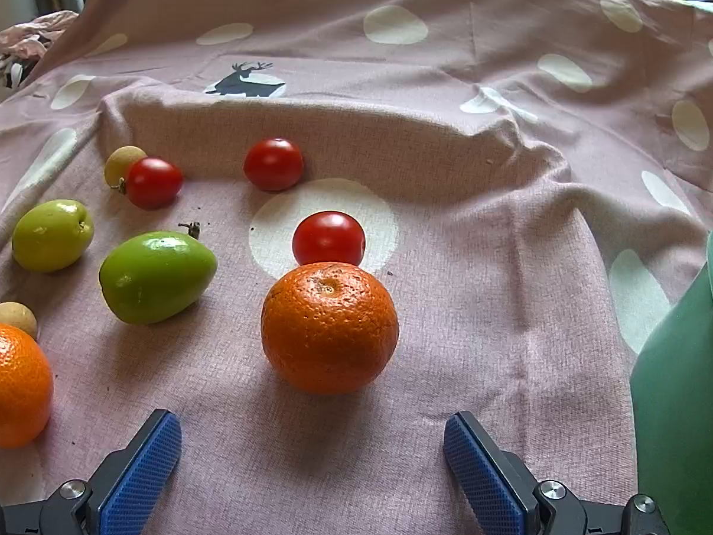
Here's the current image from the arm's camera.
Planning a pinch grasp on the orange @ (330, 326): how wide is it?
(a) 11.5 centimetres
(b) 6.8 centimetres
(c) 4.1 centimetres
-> c
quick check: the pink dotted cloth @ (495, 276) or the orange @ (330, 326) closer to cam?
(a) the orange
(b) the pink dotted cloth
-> a
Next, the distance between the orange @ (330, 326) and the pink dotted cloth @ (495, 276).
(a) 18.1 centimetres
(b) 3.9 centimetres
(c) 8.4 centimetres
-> c
